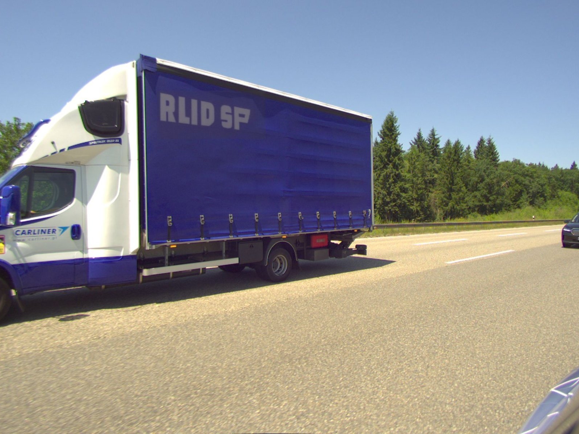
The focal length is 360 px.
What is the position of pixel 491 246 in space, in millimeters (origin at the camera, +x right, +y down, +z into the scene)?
(9072, 1257, 16601)

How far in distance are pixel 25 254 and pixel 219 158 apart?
3275mm

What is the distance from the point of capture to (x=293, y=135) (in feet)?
25.6

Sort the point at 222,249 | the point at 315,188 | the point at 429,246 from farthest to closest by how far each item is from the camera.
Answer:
the point at 429,246 → the point at 315,188 → the point at 222,249

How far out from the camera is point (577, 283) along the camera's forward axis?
7.90 m

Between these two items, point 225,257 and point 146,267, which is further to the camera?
point 225,257

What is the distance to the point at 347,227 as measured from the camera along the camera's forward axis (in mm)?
9055

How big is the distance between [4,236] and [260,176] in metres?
4.22

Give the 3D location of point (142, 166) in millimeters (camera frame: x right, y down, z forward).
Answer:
(-2410, -801, 5769)

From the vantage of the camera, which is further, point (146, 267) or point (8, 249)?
point (146, 267)

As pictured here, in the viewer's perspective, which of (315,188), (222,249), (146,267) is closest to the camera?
(146,267)

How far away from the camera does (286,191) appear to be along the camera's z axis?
7668 millimetres

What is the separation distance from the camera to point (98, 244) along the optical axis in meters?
5.42

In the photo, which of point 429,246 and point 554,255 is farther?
point 429,246

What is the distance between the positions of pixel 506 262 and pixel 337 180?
232 inches

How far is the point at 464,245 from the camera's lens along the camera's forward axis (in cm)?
1671

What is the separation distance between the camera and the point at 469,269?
9.69 m

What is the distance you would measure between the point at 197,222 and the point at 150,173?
1.11 metres

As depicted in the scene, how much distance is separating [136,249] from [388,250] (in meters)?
10.7

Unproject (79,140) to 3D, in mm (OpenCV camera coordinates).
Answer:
(-3286, -1150, 5475)

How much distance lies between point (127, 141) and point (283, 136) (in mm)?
3212

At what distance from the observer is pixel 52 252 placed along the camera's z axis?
4.97 meters

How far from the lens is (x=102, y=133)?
540 centimetres
